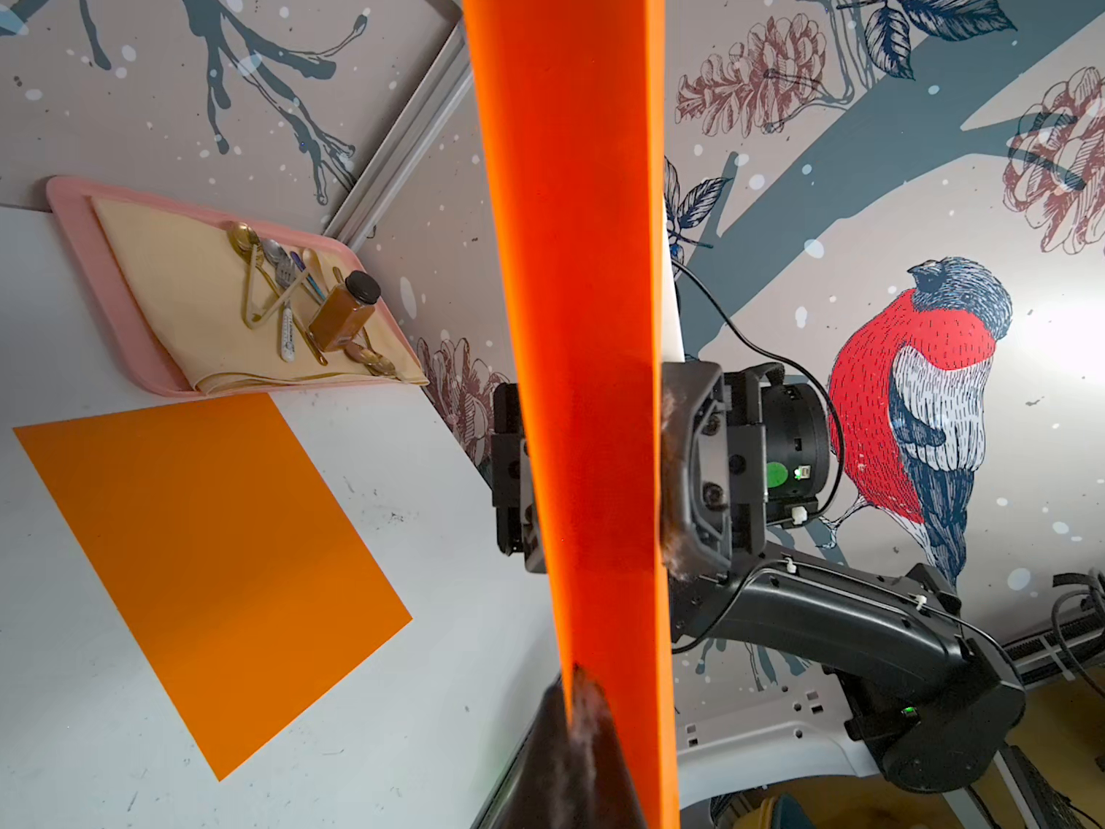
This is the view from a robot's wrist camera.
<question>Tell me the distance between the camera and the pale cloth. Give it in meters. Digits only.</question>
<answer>0.560</answer>
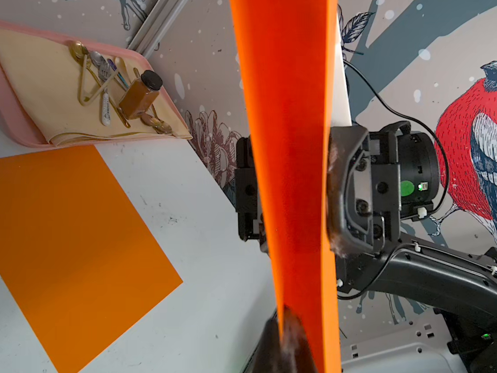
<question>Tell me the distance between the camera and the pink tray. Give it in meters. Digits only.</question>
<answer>0.473</answer>
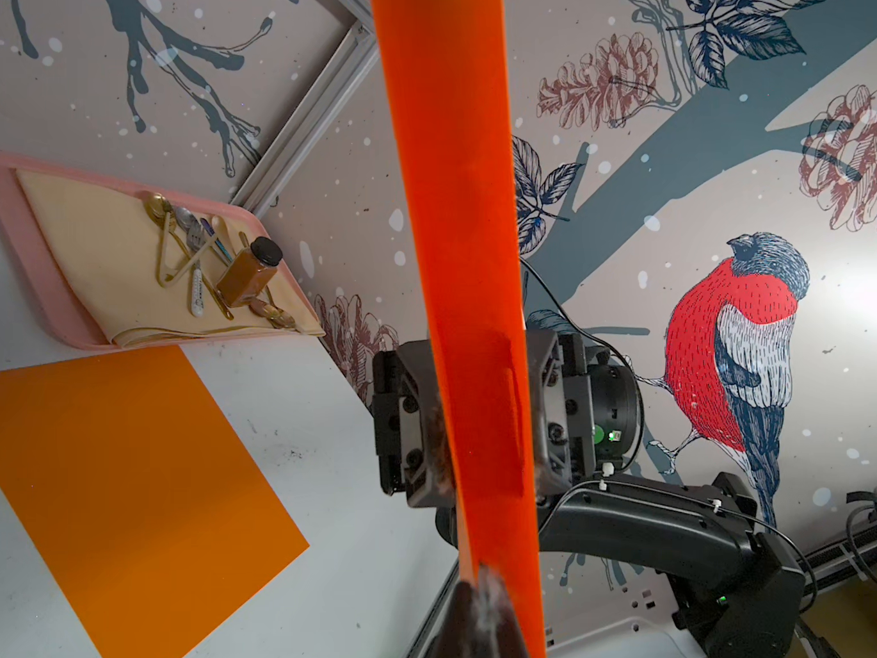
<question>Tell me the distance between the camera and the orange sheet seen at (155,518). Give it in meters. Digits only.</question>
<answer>0.420</answer>
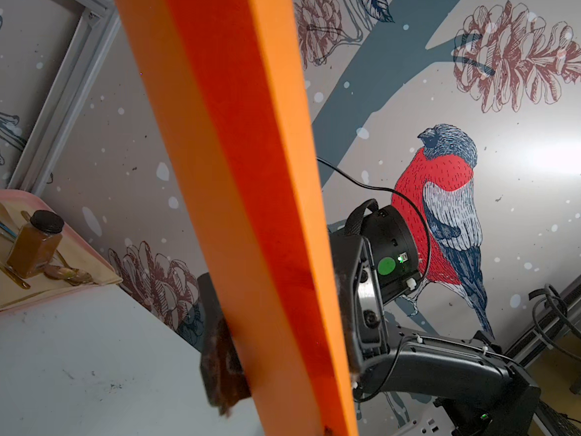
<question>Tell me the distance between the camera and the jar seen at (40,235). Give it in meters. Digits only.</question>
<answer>0.540</answer>
